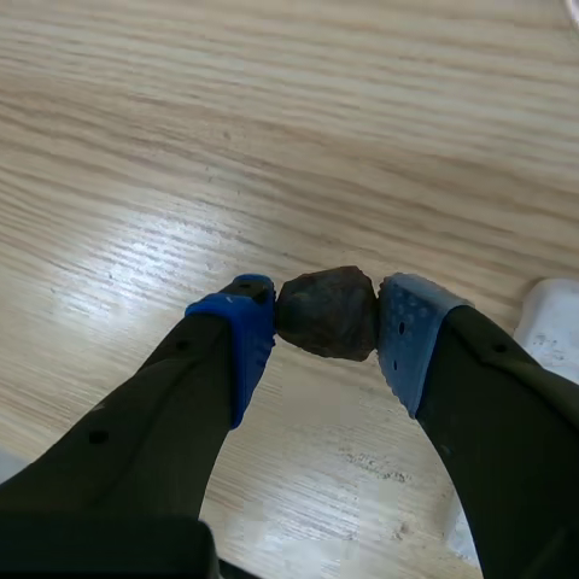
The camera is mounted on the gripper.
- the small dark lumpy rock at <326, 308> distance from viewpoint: 13.2 centimeters
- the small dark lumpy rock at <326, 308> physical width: 2.9 centimeters
